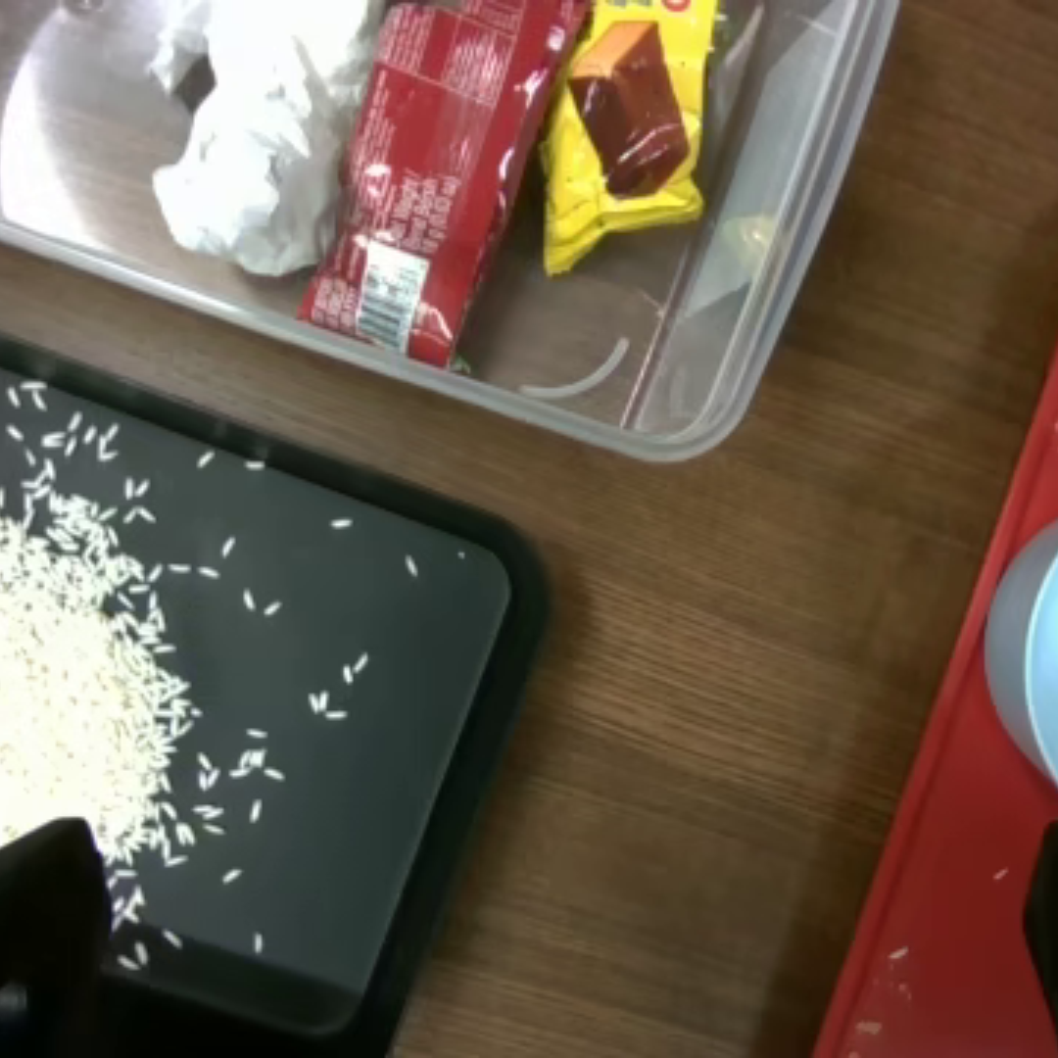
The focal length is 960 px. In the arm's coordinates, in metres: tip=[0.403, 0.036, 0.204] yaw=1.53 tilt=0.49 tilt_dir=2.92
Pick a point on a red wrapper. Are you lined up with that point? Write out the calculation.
Red wrapper: pixel (465, 74)
Where the gripper would land: (509, 652)
Error right in the image ≈ -0.015 m
Error up in the image ≈ 0.159 m
Image right, in the arm's axes = (cos(yaw), sin(yaw)) = (cos(1.53), sin(1.53)) = (0.041, 0.999)
Image up, in the arm's axes = (-sin(yaw), cos(yaw)) = (-0.999, 0.041)
Move = error right · image right + error up · image up = -0.015 · (0.041, 0.999) + 0.159 · (-0.999, 0.041) = (-0.159, -0.008) m
Goal = tip + move = (0.403, 0.036) + (-0.159, -0.008) = (0.244, 0.028) m
Distance to move = √((-0.159)² + (-0.008)²) = 0.159 m
Lined up (within 0.02 m)? 0.159 ≥ 0.02, so no
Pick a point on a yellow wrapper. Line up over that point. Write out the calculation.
Yellow wrapper: pixel (627, 107)
Where the gripper would land: (509, 652)
Error right in the image ≈ 0.029 m
Error up in the image ≈ 0.155 m
Image right, in the arm's axes = (cos(yaw), sin(yaw)) = (cos(1.53), sin(1.53)) = (0.041, 0.999)
Image up, in the arm's axes = (-sin(yaw), cos(yaw)) = (-0.999, 0.041)
Move = error right · image right + error up · image up = 0.029 · (0.041, 0.999) + 0.155 · (-0.999, 0.041) = (-0.154, 0.035) m
Goal = tip + move = (0.403, 0.036) + (-0.154, 0.035) = (0.249, 0.071) m
Distance to move = √((-0.154)² + 0.035²) = 0.158 m
Already lined up (within 0.02 m)? 0.158 ≥ 0.02, so no
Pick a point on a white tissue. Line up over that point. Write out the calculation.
White tissue: pixel (251, 192)
Where the gripper would land: (509, 652)
Error right in the image ≈ -0.070 m
Error up in the image ≈ 0.123 m
Image right, in the arm's axes = (cos(yaw), sin(yaw)) = (cos(1.53), sin(1.53)) = (0.041, 0.999)
Image up, in the arm's axes = (-sin(yaw), cos(yaw)) = (-0.999, 0.041)
Move = error right · image right + error up · image up = -0.070 · (0.041, 0.999) + 0.123 · (-0.999, 0.041) = (-0.126, -0.065) m
Goal = tip + move = (0.403, 0.036) + (-0.126, -0.065) = (0.277, -0.029) m
Distance to move = √((-0.126)² + (-0.065)²) = 0.142 m
Already lined up (within 0.02 m)? 0.142 ≥ 0.02, so no
